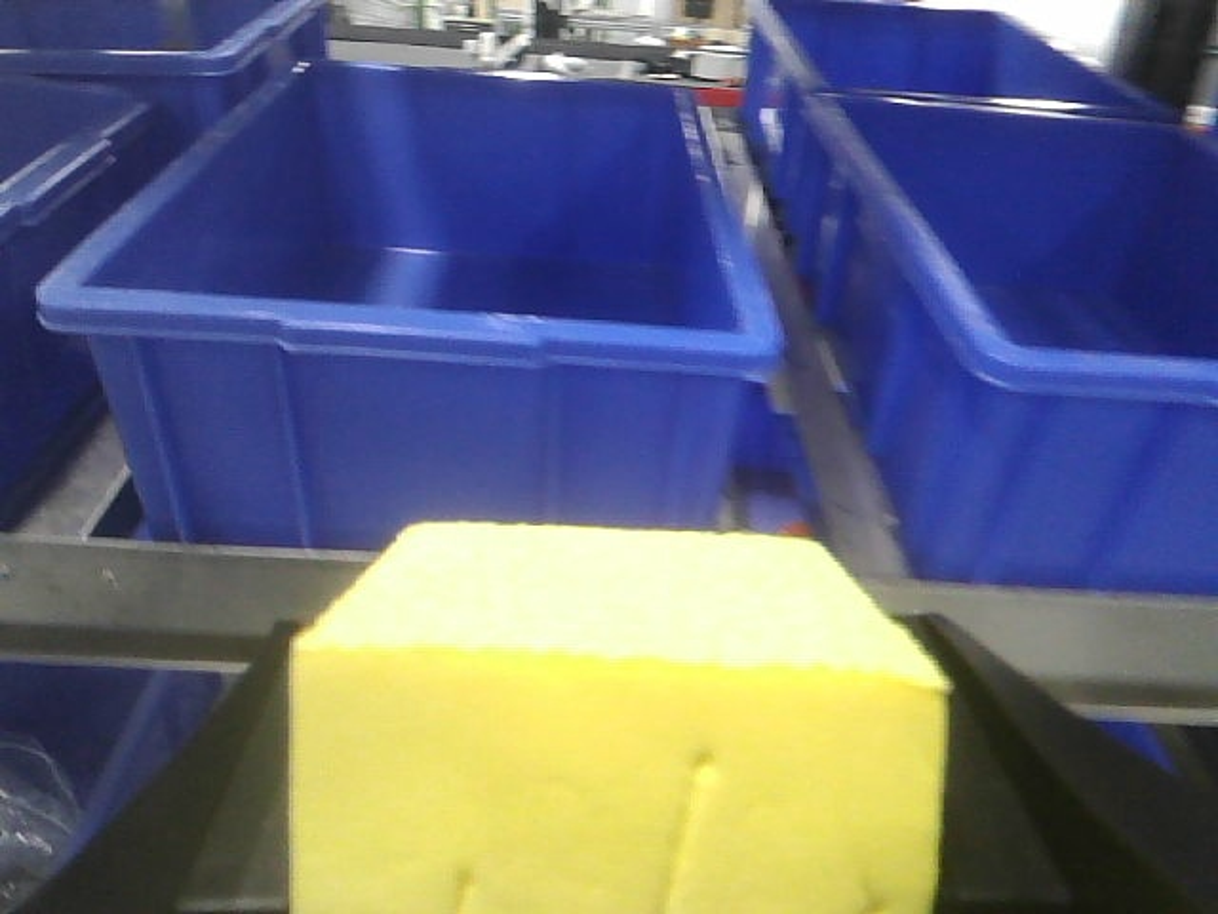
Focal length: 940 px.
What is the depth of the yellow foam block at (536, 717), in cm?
7.7
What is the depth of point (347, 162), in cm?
86.0
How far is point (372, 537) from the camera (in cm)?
54.1
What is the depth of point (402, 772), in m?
0.08
